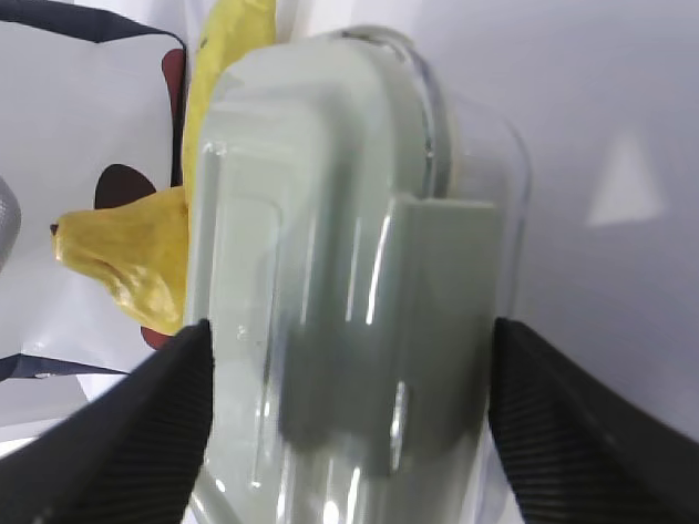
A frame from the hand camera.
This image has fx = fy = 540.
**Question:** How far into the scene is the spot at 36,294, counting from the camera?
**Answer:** Approximately 329 millimeters.

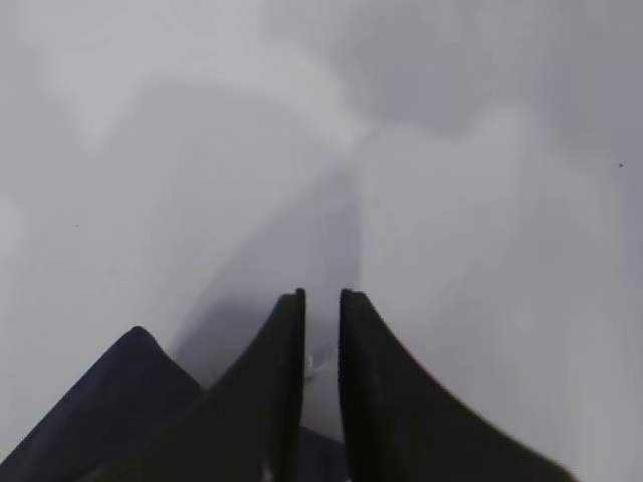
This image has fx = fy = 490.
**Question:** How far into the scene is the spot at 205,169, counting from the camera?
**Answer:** Approximately 272 millimeters.

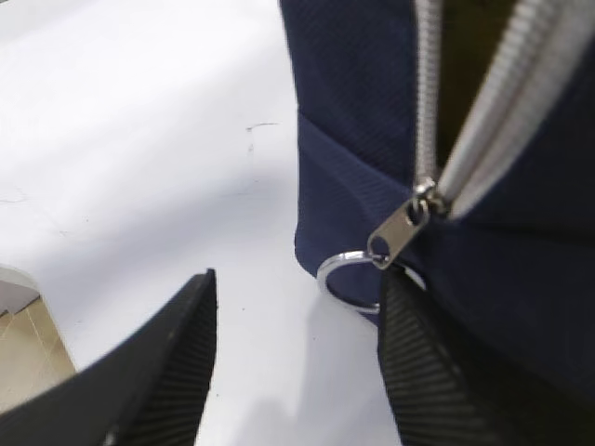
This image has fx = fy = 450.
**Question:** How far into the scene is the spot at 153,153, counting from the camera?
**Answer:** Approximately 298 millimeters.

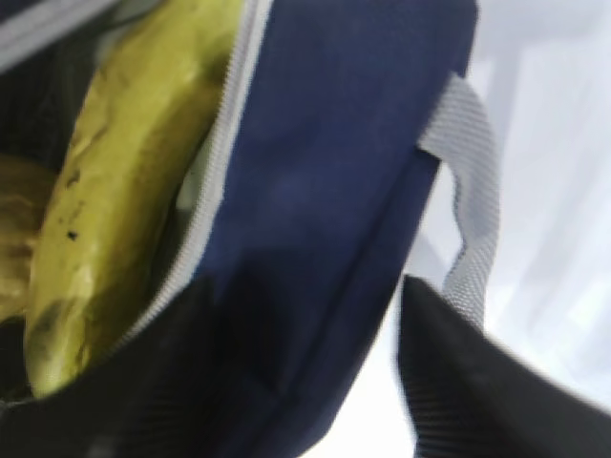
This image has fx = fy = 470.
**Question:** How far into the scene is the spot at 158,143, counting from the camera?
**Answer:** Approximately 151 millimeters.

